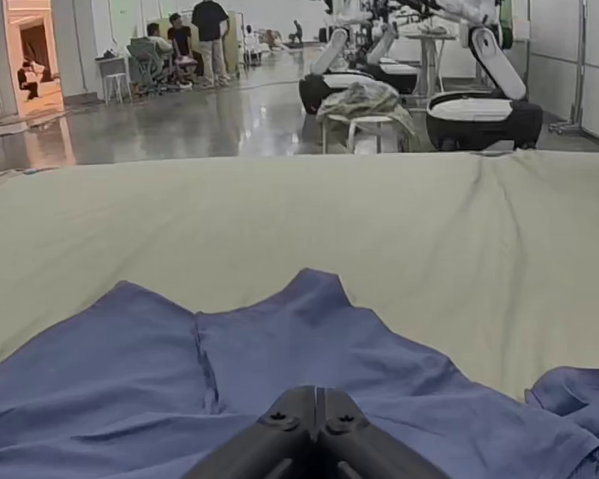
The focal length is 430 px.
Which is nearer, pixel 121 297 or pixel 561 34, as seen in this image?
pixel 121 297

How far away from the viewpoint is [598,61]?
8.047 ft

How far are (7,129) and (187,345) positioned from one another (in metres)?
6.995

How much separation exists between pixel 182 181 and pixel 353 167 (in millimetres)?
381

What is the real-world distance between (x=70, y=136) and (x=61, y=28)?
11.547 feet

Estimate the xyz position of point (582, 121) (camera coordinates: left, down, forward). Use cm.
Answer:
(-225.6, -91.8, 283.1)

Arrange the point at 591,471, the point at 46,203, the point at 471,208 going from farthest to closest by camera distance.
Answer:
the point at 46,203 → the point at 471,208 → the point at 591,471

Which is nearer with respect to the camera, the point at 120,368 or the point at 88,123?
the point at 120,368

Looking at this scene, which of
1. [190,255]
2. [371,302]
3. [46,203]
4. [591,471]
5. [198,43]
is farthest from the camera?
[198,43]

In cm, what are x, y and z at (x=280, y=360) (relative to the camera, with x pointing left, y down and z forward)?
(1.8, 11.4, 39.4)

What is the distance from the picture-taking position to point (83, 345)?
0.412 meters

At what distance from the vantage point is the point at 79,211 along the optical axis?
0.789 m

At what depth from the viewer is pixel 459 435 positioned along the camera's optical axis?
28.1cm

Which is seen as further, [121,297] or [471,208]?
[471,208]

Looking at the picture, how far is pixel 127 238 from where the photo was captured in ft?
2.160

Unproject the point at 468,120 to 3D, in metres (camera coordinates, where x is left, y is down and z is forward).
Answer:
(-0.981, -0.683, 2.279)

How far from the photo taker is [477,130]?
2290 millimetres

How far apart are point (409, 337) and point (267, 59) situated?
7.650m

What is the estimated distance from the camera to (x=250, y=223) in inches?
26.92

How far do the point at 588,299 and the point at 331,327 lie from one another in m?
0.307

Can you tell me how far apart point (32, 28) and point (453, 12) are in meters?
7.747

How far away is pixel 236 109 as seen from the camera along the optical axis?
4744mm

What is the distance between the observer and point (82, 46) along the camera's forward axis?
20.846 ft
